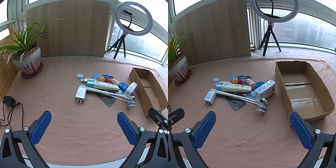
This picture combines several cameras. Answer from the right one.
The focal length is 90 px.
**Question:** How long does the white tissue pack at (265,89) measure from end to end, in meters?
**Answer:** Approx. 0.080 m.

**Question:** Of the dark card at (235,103) and the grey knobbed massager at (261,106), which is a longer way from the camera?
**Answer:** The dark card.

**Question:** What's the depth of the empty cardboard box at (305,90) in this frame, in meters?
**Answer:** Approx. 0.321 m.

